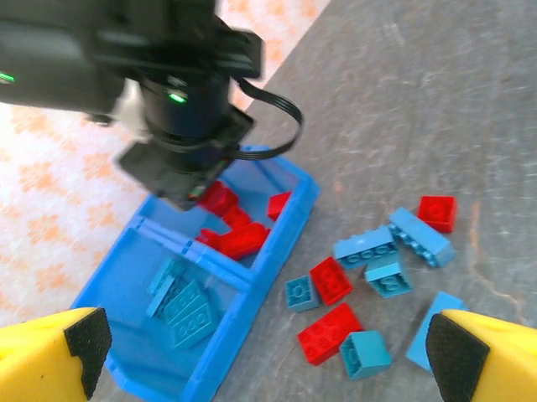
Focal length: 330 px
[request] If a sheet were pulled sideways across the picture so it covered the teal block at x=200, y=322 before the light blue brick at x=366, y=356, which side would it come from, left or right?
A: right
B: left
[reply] B
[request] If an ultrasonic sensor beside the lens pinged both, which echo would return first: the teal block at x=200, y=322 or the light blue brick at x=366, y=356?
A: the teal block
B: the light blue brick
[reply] B
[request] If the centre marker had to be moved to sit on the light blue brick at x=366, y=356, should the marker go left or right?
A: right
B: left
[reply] A
